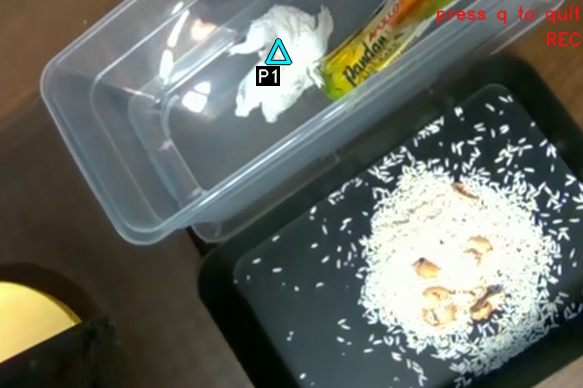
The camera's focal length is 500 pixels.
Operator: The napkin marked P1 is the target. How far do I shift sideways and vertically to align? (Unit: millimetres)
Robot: Left: 62 millimeters; up: 7 millimeters
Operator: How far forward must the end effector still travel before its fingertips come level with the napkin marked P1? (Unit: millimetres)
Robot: 289 millimeters
